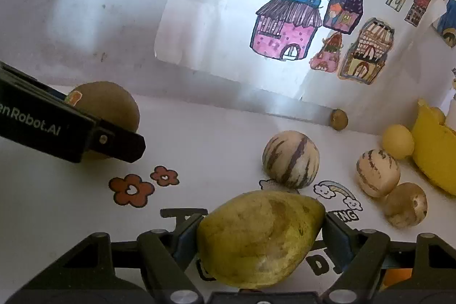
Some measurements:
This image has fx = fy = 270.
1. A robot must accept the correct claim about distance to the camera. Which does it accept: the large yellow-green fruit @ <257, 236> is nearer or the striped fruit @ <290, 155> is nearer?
the large yellow-green fruit is nearer
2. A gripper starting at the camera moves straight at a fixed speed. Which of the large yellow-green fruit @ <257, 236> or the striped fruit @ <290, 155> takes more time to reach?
the striped fruit
